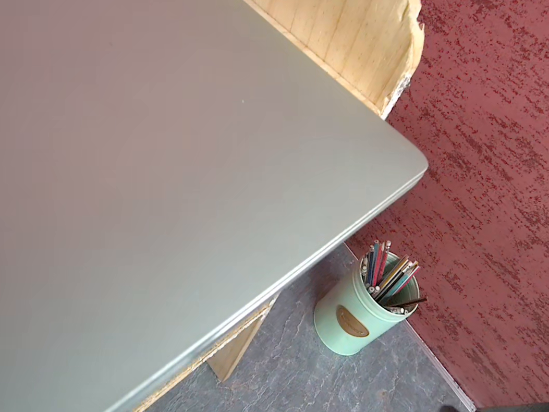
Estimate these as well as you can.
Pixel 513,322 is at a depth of 58.0 centimeters.
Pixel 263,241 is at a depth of 10.6 centimeters.
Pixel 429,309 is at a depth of 69.2 centimeters.
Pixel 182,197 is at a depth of 10.6 centimeters.
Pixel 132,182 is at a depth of 10.4 centimeters.
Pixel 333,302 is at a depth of 56.0 centimeters.
